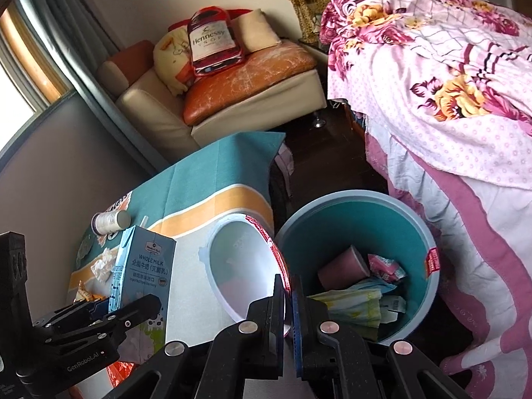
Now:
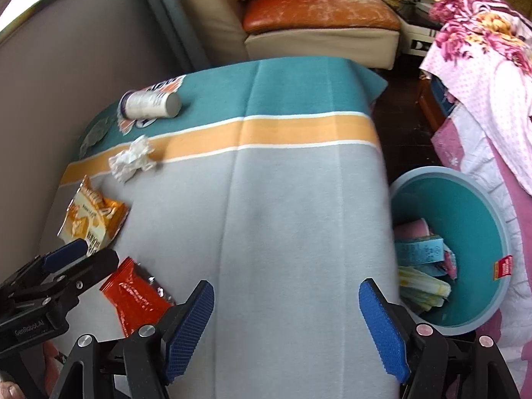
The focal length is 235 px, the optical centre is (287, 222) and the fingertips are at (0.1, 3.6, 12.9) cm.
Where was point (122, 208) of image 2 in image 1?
[106, 299]
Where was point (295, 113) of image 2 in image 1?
[192, 204]
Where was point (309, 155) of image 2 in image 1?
[198, 236]
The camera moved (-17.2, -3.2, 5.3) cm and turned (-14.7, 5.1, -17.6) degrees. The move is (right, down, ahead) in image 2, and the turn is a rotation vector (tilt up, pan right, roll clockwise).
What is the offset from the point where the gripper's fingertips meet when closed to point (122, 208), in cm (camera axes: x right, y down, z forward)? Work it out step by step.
Same point in image 1: (106, 299)
Lens distortion: too large to triangulate
Depth ≈ 25.1 cm
Right of the camera ≈ -21.5 cm
Down from the camera ≈ -1.8 cm
Offset = (right, down, depth) - fingertips = (-21.5, -1.8, 25.1) - (0.1, 3.6, 12.9) = (-21.6, -5.4, 12.2) cm
Between the fingers? no
